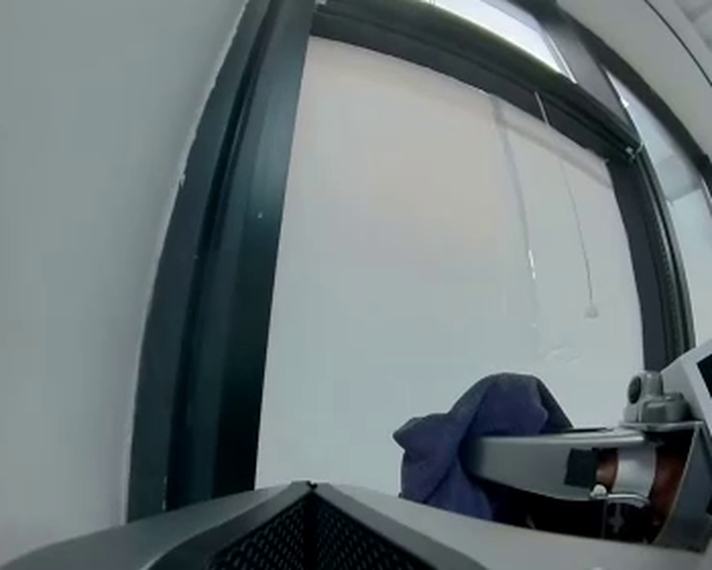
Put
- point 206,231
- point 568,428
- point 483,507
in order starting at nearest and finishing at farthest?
1. point 483,507
2. point 568,428
3. point 206,231

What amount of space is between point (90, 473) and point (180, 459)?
0.220 feet

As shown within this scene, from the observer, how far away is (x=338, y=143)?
0.428 m

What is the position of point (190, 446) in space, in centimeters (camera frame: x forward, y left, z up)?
(18.8, 12.4, -12.0)

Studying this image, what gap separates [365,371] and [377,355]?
25 mm

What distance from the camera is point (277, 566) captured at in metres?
0.067

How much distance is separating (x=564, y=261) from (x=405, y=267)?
0.341 metres

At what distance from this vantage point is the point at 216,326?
0.734 feet

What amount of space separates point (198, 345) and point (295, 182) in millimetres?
251

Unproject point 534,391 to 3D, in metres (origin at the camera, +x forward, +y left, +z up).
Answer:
(0.183, -0.118, -0.065)

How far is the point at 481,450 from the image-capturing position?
156 millimetres

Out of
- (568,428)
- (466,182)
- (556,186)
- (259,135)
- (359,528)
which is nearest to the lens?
(359,528)

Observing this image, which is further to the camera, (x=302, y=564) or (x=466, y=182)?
(x=466, y=182)

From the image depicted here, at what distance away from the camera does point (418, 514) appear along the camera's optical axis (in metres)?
0.074

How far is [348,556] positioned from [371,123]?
0.511m

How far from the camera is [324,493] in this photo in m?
0.085

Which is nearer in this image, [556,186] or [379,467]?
[379,467]

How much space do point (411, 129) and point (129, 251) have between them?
1.476 feet

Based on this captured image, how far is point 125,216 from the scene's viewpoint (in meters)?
0.178

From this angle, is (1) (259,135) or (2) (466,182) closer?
(1) (259,135)

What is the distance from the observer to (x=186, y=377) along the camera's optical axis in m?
0.202

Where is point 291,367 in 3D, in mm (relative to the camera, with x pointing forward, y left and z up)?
(315, 68, -88)

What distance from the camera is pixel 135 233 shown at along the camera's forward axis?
18.9 centimetres
